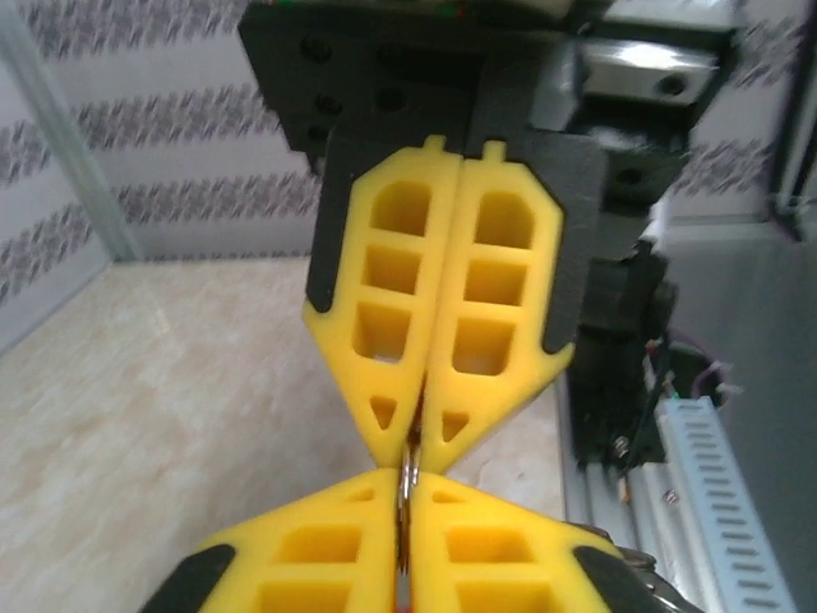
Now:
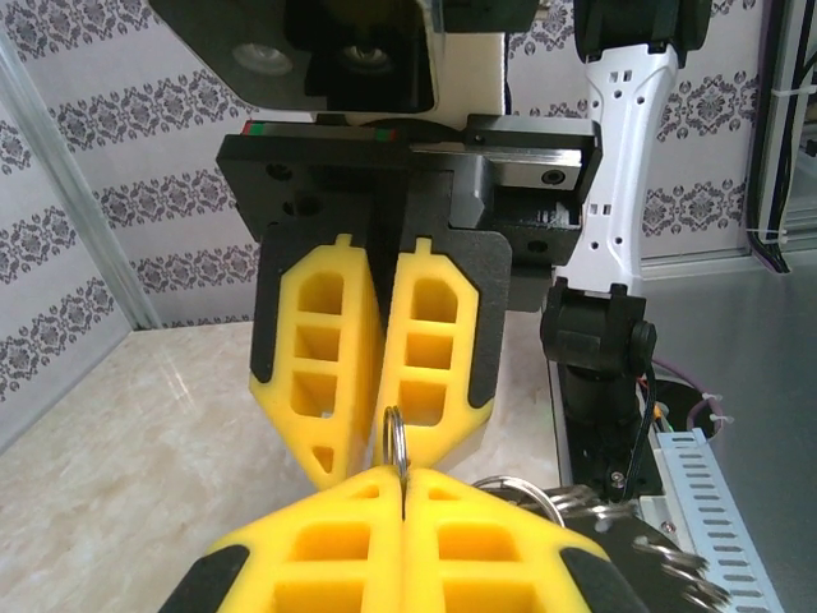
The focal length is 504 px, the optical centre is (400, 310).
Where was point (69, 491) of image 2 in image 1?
[40, 426]
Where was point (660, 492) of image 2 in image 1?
[664, 459]
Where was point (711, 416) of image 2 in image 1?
[721, 385]
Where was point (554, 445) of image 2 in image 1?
[555, 406]
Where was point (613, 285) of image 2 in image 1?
[639, 241]
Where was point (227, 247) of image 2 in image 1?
[216, 177]
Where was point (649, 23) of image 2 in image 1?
moved
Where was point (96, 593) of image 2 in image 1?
[67, 532]
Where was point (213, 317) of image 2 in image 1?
[199, 253]
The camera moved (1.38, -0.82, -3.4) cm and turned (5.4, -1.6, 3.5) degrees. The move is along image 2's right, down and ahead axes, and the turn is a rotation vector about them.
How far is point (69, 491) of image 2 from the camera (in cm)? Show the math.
Same point in image 1: (40, 426)
Lens distortion: small
Corrected for the turn = (40, 426) rotated by (-5.4, 1.6, -3.5) degrees = (60, 496)
Shift in x = 60 − 69 = -9 px, too small to triangulate
Estimated depth ≈ 56.7 cm
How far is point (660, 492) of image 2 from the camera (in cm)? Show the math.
Same point in image 1: (664, 459)
Lens distortion: small
Corrected for the turn = (664, 459) rotated by (-5.4, 1.6, -3.5) degrees = (702, 497)
Shift in x = 702 − 660 = 42 px
Pixels from centre = 702 − 400 = 302 px
Depth = (focal length × move right − pixels from centre × move ahead) / shift = (504 × 1.38 − 302 × (-3.4)) / 42 = (695.52 − (-1026.8)) / 42 = 1722.32 / 42 = 41.0 cm
